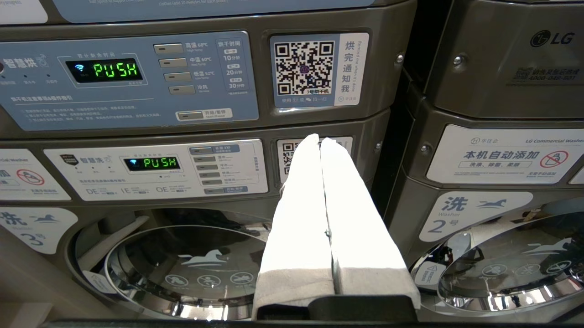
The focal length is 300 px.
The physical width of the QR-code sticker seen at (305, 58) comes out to 6.1 centimeters.
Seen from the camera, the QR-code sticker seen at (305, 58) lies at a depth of 30.9 centimeters.
